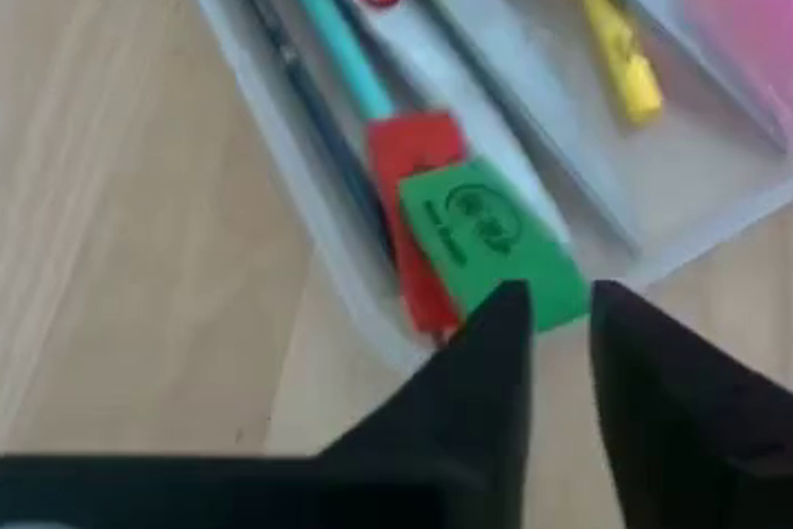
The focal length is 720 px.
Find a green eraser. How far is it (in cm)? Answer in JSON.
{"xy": [487, 243], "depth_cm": 13.4}
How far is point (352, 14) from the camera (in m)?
0.173
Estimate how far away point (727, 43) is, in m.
0.185
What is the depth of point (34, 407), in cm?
13.8
